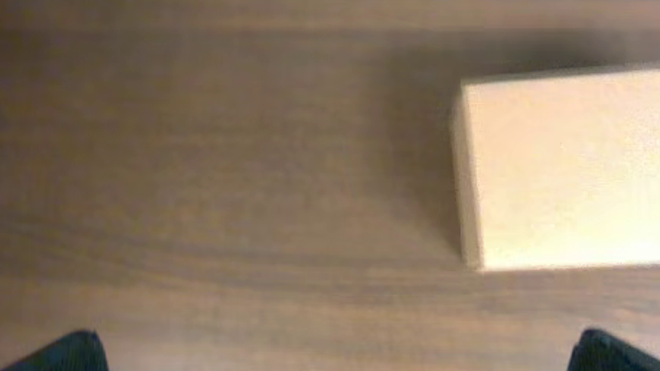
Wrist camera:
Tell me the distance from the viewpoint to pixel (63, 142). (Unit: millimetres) 515 mm.
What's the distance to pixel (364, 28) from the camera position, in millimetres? 488 mm.
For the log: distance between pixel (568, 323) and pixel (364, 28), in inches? 13.4 in.
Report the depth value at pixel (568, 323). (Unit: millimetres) 406 mm.
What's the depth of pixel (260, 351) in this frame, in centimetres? 44.2 cm.
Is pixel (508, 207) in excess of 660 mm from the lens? No.
